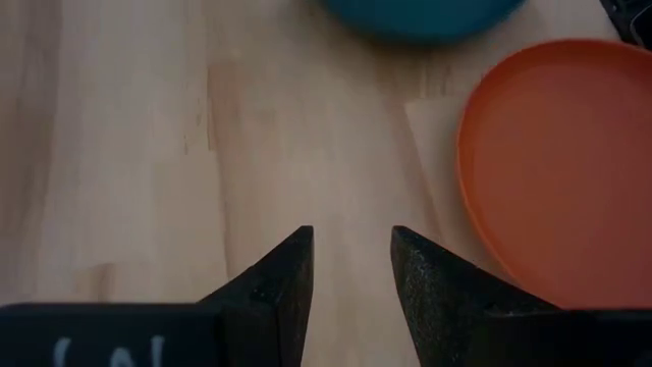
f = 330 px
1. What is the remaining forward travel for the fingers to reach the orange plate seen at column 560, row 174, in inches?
~4.9 inches
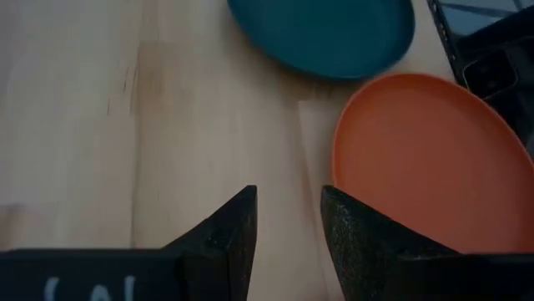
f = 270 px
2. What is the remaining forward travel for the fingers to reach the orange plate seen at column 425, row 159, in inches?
~5.9 inches
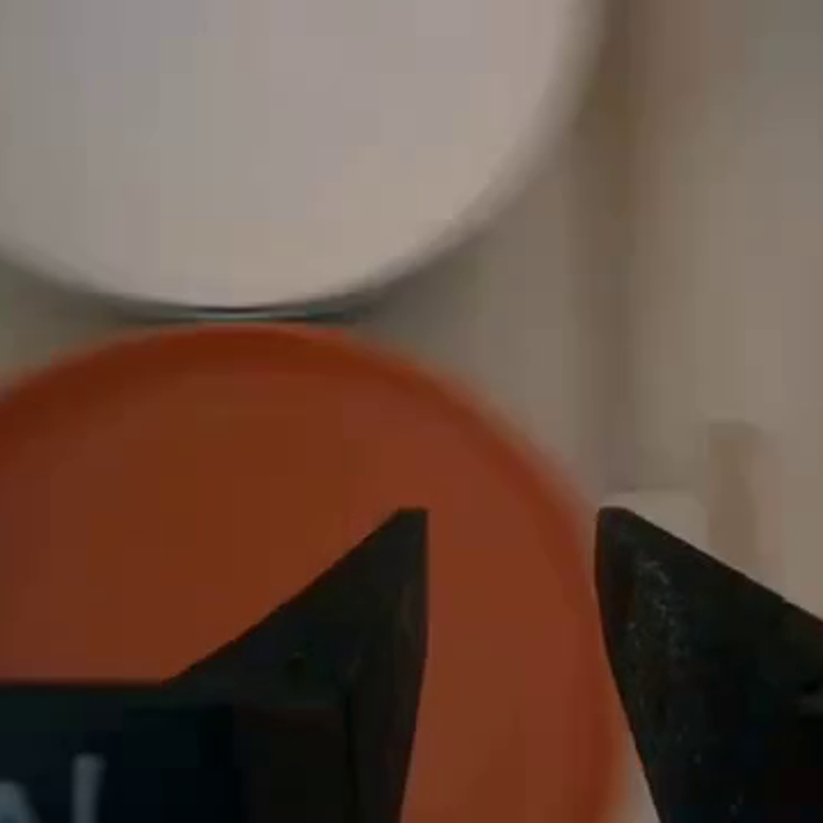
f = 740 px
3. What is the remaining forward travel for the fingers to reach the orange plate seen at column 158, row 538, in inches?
~3.5 inches
